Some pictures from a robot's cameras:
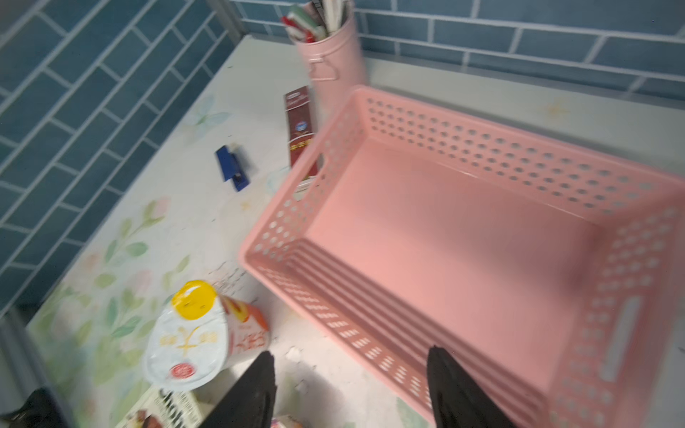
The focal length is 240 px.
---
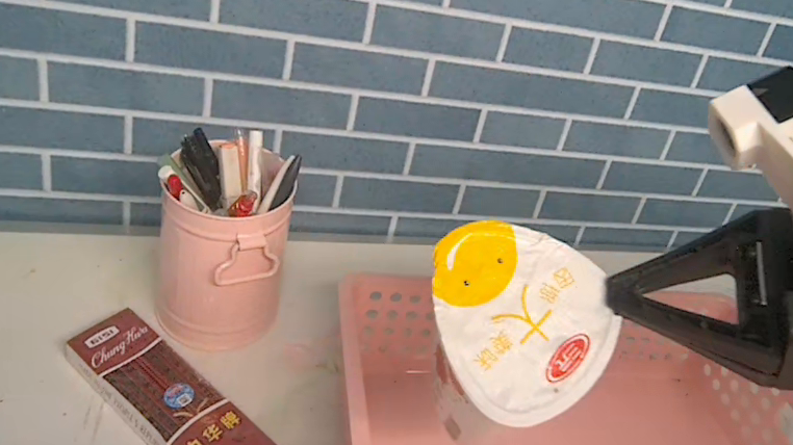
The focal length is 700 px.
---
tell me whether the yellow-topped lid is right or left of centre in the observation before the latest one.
left
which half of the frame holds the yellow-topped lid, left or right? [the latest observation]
right
